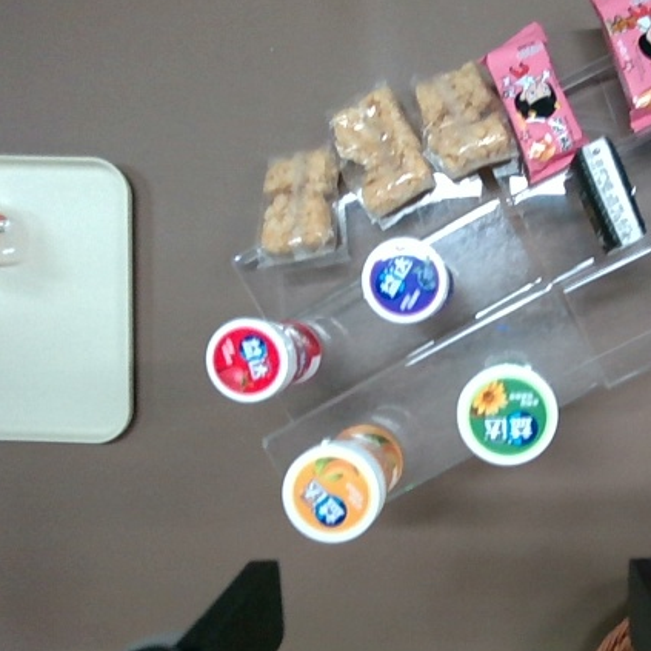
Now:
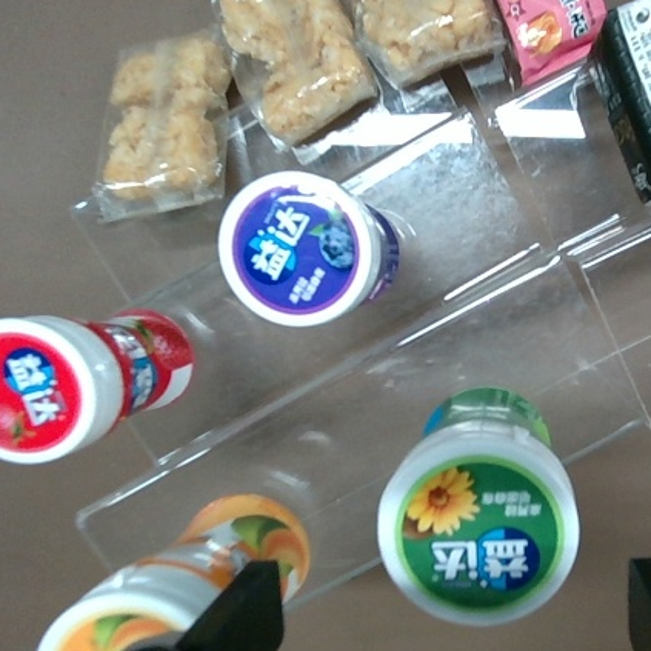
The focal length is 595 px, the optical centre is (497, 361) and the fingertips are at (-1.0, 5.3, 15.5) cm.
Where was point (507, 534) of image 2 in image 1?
[521, 415]
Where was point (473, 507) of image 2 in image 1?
[505, 401]
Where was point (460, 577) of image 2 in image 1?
[498, 438]
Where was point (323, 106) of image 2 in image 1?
[402, 194]
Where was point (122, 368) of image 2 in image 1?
[295, 350]
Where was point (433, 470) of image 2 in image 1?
[484, 384]
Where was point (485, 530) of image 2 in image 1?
[511, 412]
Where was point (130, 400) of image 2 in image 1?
[297, 370]
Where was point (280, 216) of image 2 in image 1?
[397, 262]
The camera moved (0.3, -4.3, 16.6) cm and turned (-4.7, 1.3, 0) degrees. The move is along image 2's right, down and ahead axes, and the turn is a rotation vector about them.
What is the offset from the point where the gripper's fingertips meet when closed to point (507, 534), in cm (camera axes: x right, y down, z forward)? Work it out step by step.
Same point in image 1: (521, 415)
Lens distortion: small
Without the rotation = (521, 415) rotated by (4.7, -1.3, 0) degrees = (507, 366)
Disparity in y = 366 - 534 = -168 px
Pixels from centre = 366 - 361 = 5 px
Depth = (focal length * move down - pixels from centre * move ahead) / disparity = (595 * (-4.3) - 5 * 16.6) / (-168) = (-2558.5 - 83) / (-168) = -2641.5 / (-168) = 15.7 cm
Right of the camera = (x - centre x) * depth / focal length = (507 - 497) * 15.7 / 595 = 0.3 cm
Down from the camera = (y - centre y) * depth / focal length = (534 - 361) * 15.7 / 595 = 4.6 cm
Offset = (right, down, depth) - fingertips = (0.3, 4.6, 15.7) - (-1.0, 5.3, 15.5) = (1.3, -0.7, 0.2) cm
Is that point where the fingertips would close? yes
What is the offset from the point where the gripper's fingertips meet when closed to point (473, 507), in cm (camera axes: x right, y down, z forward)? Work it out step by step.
Same point in image 1: (505, 401)
Lens distortion: small
Without the rotation = (505, 401) rotated by (4.7, -1.3, 0) degrees = (491, 352)
Disparity in y = 352 - 507 = -155 px
Pixels from centre = 352 - 361 = -9 px
Depth = (focal length * move down - pixels from centre * move ahead) / disparity = (595 * (-4.3) - (-9) * 16.6) / (-155) = (-2558.5 - (-149.4)) / (-155) = -2409.1 / (-155) = 15.5 cm
Right of the camera = (x - centre x) * depth / focal length = (473 - 497) * 15.5 / 595 = -0.6 cm
Down from the camera = (y - centre y) * depth / focal length = (507 - 361) * 15.5 / 595 = 3.8 cm
Offset = (right, down, depth) - fingertips = (-0.6, 3.8, 15.5) - (-1.0, 5.3, 15.5) = (0.4, -1.5, 0.0) cm
Is that point where the fingertips would close? maybe
